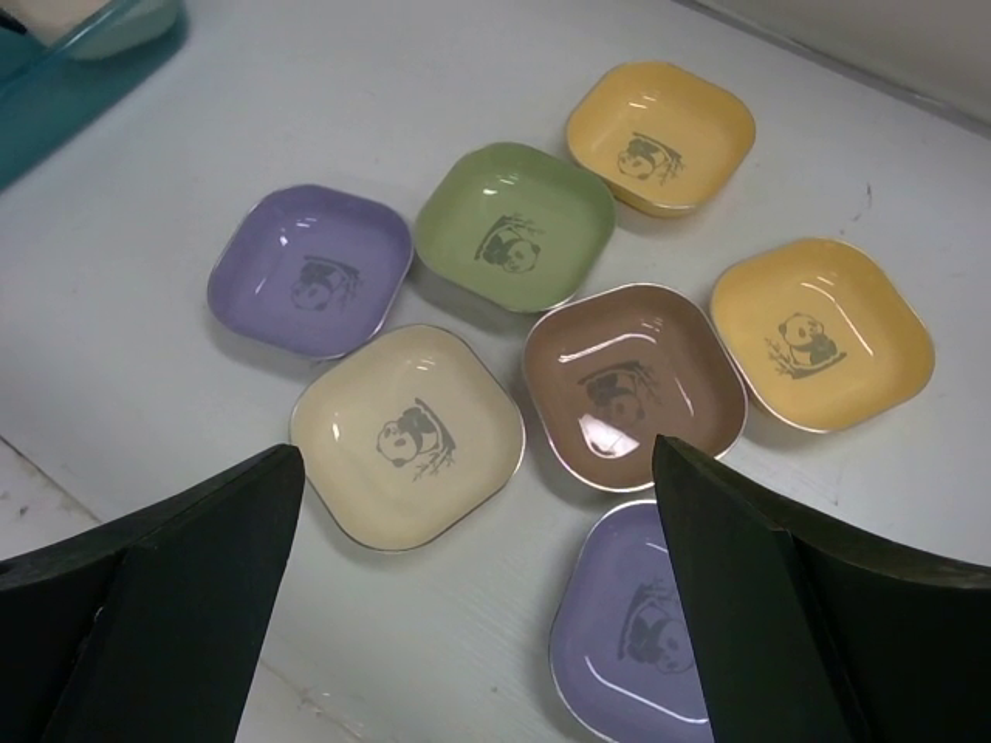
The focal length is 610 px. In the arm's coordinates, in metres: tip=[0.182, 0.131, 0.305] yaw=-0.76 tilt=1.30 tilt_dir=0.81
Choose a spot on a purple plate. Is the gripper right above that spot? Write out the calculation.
Purple plate: pixel (312, 270)
Where the gripper would land: (498, 580)
Gap right in the image ≈ -0.152 m
Gap up in the image ≈ 0.244 m
Image right, in the arm's axes = (cos(yaw), sin(yaw)) = (cos(-0.76), sin(-0.76)) = (0.725, -0.689)
Image up, in the arm's axes = (-sin(yaw), cos(yaw)) = (0.689, 0.725)
Move = gap right × image right + gap up × image up = -0.152 × (0.725, -0.689) + 0.244 × (0.689, 0.725) = (0.058, 0.282) m
New position = tip + move = (0.182, 0.131) + (0.058, 0.282) = (0.240, 0.413) m
Length of the move = √(0.058² + 0.282²) = 0.288 m
Lined up (within 0.02 m)? 0.288 ≥ 0.02, so no
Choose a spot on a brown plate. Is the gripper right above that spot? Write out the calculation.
Brown plate: pixel (627, 364)
Where the gripper would land: (498, 580)
Gap right in the image ≈ 0.099 m
Gap up in the image ≈ 0.155 m
Image right, in the arm's axes = (cos(yaw), sin(yaw)) = (cos(-0.76), sin(-0.76)) = (0.725, -0.689)
Image up, in the arm's axes = (-sin(yaw), cos(yaw)) = (0.689, 0.725)
Move = gap right × image right + gap up × image up = 0.099 × (0.725, -0.689) + 0.155 × (0.689, 0.725) = (0.179, 0.044) m
New position = tip + move = (0.182, 0.131) + (0.179, 0.044) = (0.361, 0.175) m
Length of the move = √(0.179² + 0.044²) = 0.184 m
Lined up (within 0.02 m)? 0.184 ≥ 0.02, so no
